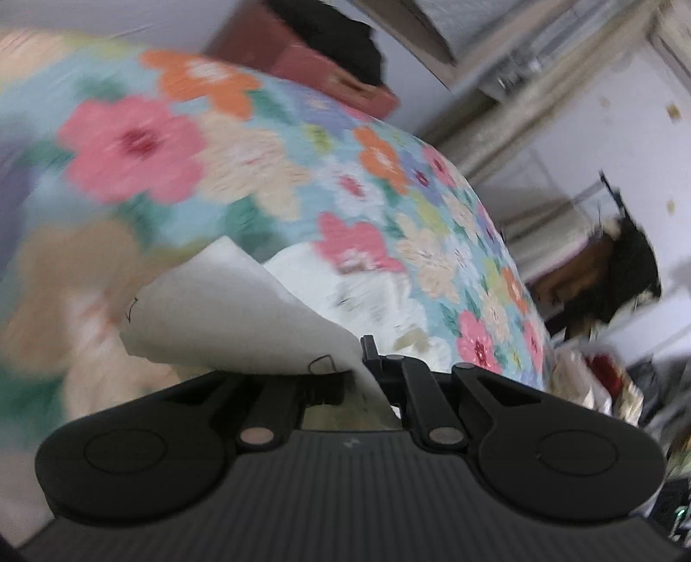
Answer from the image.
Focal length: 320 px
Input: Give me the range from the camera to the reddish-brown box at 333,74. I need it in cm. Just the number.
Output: 58.3
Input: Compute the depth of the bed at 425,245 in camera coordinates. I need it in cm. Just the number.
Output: 54.2
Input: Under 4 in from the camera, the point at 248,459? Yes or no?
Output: Yes.
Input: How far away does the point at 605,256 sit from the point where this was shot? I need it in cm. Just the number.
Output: 100.5
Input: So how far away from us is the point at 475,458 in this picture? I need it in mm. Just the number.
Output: 54
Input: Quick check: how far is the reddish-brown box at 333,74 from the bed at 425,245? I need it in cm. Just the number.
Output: 40.2
